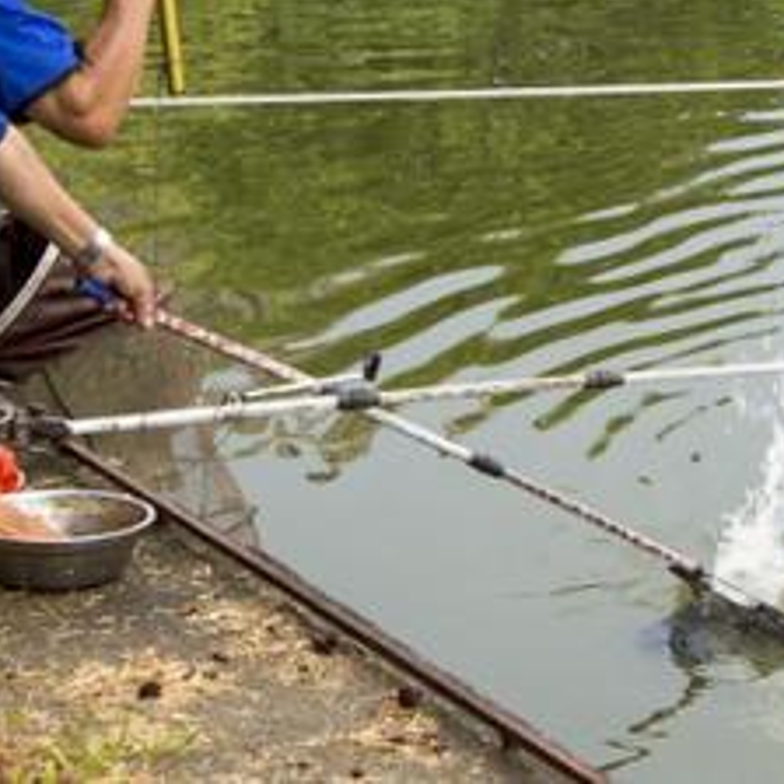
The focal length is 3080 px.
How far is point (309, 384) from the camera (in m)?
6.227
